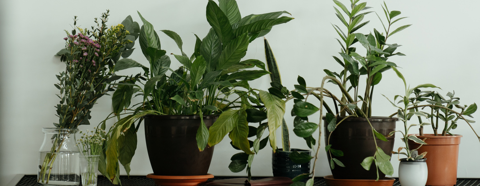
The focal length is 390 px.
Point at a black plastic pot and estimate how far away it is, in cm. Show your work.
Position in the image: (177, 144)
Endpoints: (143, 116), (207, 171)
Apparent size = √((207 − 143)² + (171 − 116)²) = 84 px
True size ≈ 23.5 cm
Depth = focal length × true size / apparent size = 390 × 23.5 / 84 = 109.1 cm
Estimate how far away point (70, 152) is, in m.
1.117
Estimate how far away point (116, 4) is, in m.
1.383
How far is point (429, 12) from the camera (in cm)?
140.6
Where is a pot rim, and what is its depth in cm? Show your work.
Position in the image: (179, 116)
Endpoints: (141, 117), (219, 115)
Apparent size = √((219 − 141)² + (117 − 115)²) = 78 px
True size ≈ 22.0 cm
Depth = focal length × true size / apparent size = 390 × 22.0 / 78 = 110.0 cm
